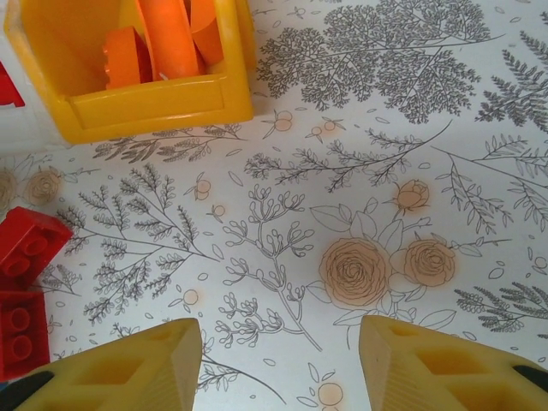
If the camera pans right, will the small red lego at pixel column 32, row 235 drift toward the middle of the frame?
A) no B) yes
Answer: A
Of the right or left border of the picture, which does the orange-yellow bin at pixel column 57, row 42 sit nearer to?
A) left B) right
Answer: A
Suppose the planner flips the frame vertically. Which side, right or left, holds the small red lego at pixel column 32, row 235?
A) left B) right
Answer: A
